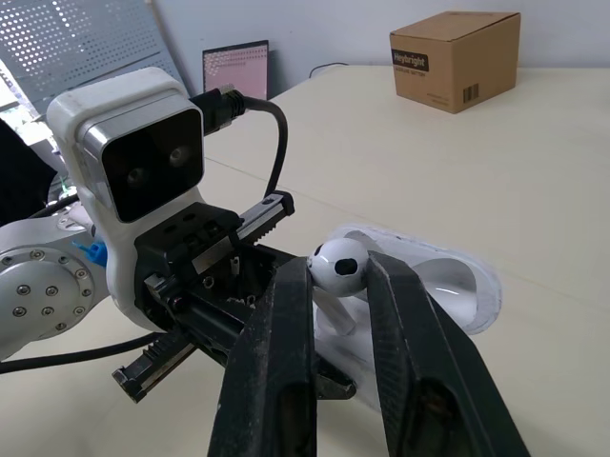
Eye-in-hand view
Q: What depth does the camera see the white earbud seen at 335,269 at?
Options: 5.8 centimeters | 9.1 centimeters
A: 9.1 centimeters
Q: how much further is the spot at 198,223 than the spot at 92,184 from the cam
Give it in cm.
A: 2.7 centimeters
Q: Depth reading at the spot at 57,306?
Options: 7.0 centimeters | 11.7 centimeters | 19.5 centimeters
A: 19.5 centimeters
Q: does the spot at 85,131 exceed 20 centimeters in distance from the camera
Options: No | Yes
A: No
Q: Say whether the spot at 461,34 is located less than 20 centimeters from the camera that shot this.
Options: Yes | No
A: No
Q: Has the spot at 468,308 got more than 7 centimeters of space between it and the camera?
Options: No | Yes
A: Yes
Q: What's the z-distance of the spot at 489,28 from the camera?
Options: 45.0 centimeters | 21.0 centimeters
A: 45.0 centimeters
Q: Could you tell me how far apart the white earbud seen at 335,269 and the spot at 92,184 really are?
Options: 9.7 centimeters | 58.8 centimeters | 17.6 centimeters | 32.2 centimeters
A: 9.7 centimeters
